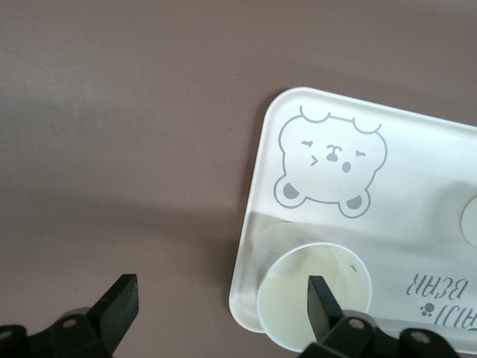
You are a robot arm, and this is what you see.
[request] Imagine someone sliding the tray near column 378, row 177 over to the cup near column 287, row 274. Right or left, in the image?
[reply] Left
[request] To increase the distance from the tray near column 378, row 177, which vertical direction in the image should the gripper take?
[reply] Down
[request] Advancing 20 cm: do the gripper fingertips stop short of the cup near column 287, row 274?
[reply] No
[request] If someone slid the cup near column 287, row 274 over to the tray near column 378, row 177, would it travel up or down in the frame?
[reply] Up
